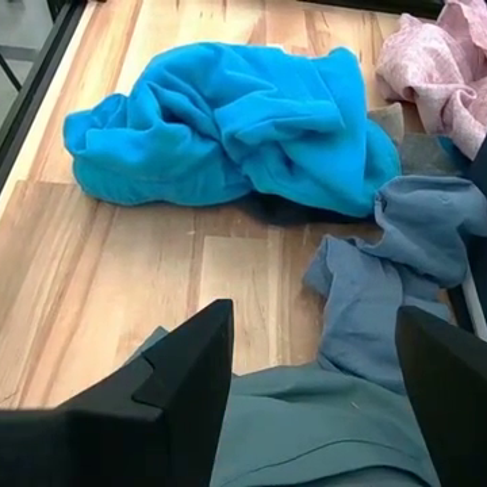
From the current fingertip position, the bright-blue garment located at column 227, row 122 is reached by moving 4.0 cm to the left, 3.3 cm up and 17.6 cm forward.
